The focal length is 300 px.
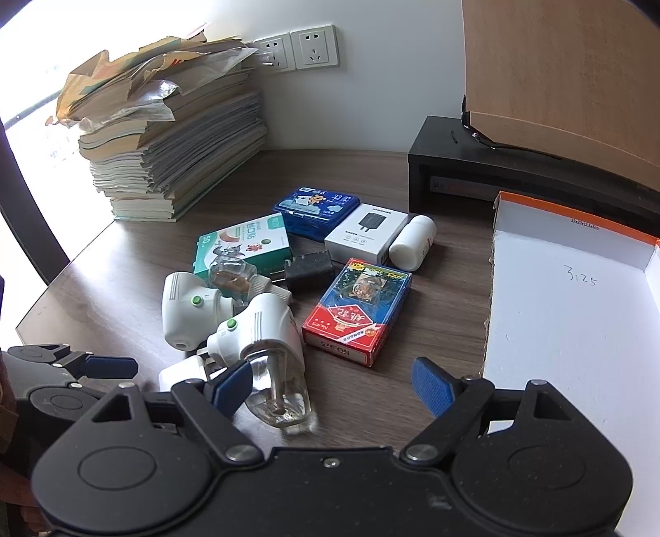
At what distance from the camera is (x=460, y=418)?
0.068 m

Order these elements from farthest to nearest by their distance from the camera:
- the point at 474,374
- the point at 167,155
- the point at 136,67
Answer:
the point at 167,155
the point at 136,67
the point at 474,374

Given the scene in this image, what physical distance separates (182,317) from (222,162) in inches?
14.68

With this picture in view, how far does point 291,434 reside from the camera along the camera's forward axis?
18.9 centimetres

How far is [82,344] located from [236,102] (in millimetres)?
464

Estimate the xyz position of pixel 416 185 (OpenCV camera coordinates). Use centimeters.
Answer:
(9.6, -11.8, 32.6)

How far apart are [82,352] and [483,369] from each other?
30.0cm

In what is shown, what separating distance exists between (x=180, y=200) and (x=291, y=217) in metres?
0.222

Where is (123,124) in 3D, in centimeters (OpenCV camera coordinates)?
(-29.2, -23.1, 31.2)

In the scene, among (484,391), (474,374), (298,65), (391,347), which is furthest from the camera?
(298,65)

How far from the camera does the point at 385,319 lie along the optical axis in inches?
8.82

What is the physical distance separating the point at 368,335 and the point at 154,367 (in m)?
0.191

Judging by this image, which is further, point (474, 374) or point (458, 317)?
point (458, 317)

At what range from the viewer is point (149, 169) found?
357 millimetres

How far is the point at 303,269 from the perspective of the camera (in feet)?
0.894

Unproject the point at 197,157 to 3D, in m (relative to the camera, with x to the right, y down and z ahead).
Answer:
(-0.216, -0.214, 0.432)

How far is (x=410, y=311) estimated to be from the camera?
0.818ft

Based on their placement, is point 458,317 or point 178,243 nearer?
point 458,317

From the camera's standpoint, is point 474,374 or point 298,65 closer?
point 474,374

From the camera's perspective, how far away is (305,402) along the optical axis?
18.8cm

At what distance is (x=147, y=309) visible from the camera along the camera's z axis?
0.296 metres

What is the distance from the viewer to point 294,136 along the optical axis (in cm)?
56.8

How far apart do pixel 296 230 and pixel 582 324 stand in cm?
31.0
